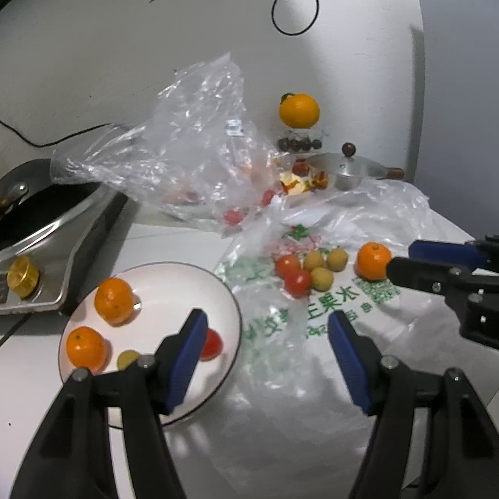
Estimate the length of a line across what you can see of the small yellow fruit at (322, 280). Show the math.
Physical size: about 2.6 cm
Edge pixels: (322, 267), (322, 291)
Size in pixels = 291 - 267 = 24 px
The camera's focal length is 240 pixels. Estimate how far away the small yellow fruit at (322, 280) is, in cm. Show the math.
Distance from the camera = focal length * physical size / size in pixels = 240 * 2.6 / 24 = 26.0 cm
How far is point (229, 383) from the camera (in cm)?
16.7
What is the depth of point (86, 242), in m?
0.25
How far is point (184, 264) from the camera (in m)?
0.24
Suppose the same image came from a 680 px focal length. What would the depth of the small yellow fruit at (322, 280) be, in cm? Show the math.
Distance from the camera = focal length * physical size / size in pixels = 680 * 2.6 / 24 = 73.7 cm
